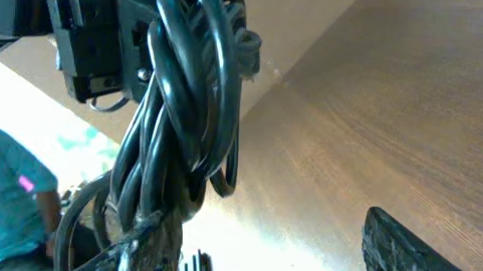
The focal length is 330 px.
**Question:** How far is the tiny screw seen at [142, 73] from my fingertips?
a: 17 mm
b: 129 mm
c: 34 mm
d: 66 mm
**Answer:** b

